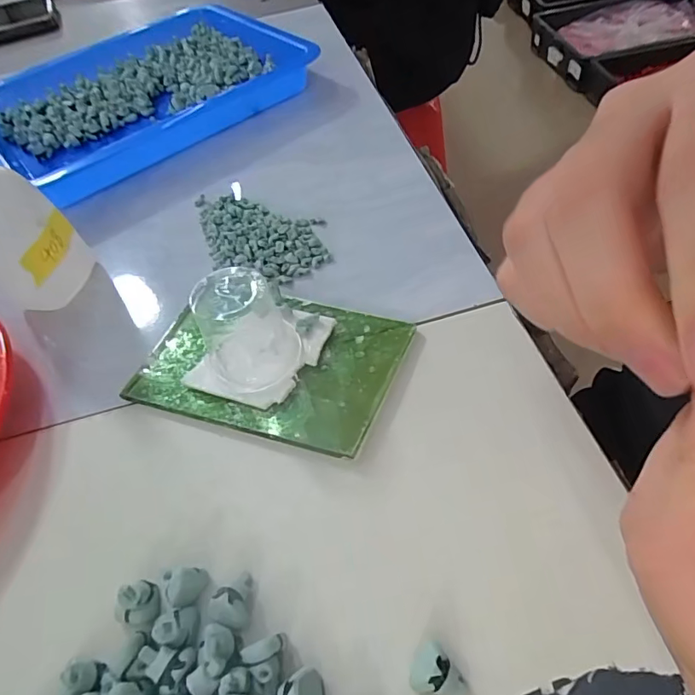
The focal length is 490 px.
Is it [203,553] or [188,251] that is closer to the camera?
[203,553]

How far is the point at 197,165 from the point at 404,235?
0.477 ft

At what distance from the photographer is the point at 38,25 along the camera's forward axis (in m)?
0.49

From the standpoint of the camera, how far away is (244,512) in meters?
0.17

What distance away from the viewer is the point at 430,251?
0.24m

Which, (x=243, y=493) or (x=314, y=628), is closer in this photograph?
(x=314, y=628)

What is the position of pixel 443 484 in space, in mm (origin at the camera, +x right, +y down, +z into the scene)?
(33, 46, 165)

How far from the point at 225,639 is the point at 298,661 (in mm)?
21

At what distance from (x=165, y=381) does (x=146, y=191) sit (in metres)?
0.15

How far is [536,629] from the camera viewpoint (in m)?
0.14

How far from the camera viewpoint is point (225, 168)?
300 millimetres

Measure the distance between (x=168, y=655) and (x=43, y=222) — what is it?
18.9 cm

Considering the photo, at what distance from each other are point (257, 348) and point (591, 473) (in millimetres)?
132

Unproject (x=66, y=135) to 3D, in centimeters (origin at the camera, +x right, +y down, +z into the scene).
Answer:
(-18.8, -14.2, 33.6)

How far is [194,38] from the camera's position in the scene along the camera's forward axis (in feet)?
1.32

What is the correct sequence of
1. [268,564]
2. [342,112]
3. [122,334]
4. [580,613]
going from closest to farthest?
[580,613]
[268,564]
[122,334]
[342,112]

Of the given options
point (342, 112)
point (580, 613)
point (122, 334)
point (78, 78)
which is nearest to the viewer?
point (580, 613)

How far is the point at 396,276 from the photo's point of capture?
0.23 metres

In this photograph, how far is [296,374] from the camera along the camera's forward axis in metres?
0.20

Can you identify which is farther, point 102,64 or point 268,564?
point 102,64

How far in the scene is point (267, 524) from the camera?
166 millimetres

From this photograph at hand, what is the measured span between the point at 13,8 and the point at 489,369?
654mm

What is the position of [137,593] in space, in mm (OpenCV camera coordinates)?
(-62, 74, 150)
